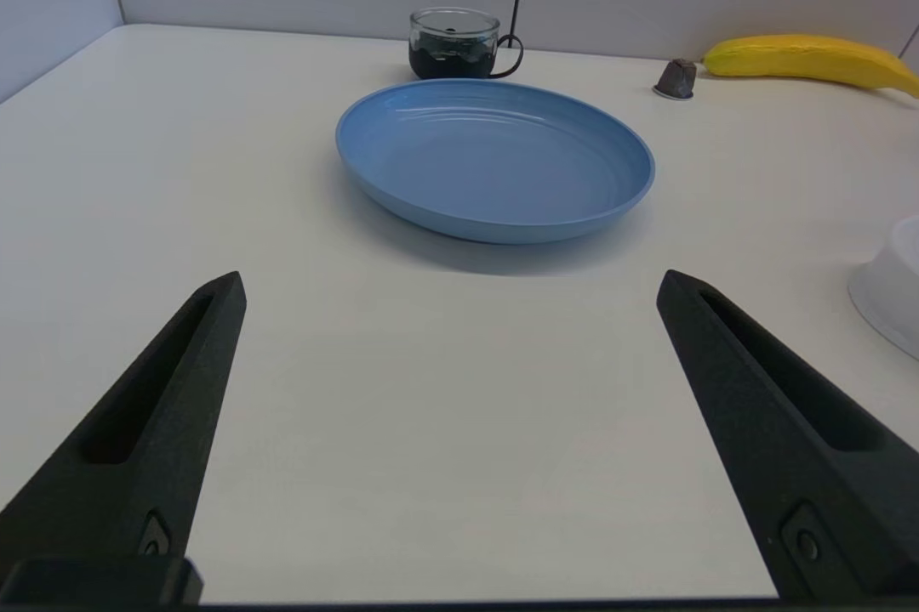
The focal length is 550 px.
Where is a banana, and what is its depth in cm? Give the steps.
Location: (804, 56)
Edge pixels: (711, 49), (911, 71)
Size in the image = sqrt((911 - 711)^2 + (71 - 49)^2) = 201 px
Physical size: about 18.6 cm
Depth = focal length * physical size / size in the image = 550 * 18.6 / 201 = 50.9 cm
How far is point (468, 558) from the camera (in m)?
0.180
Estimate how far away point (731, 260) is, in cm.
31.4
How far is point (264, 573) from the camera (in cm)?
17.3
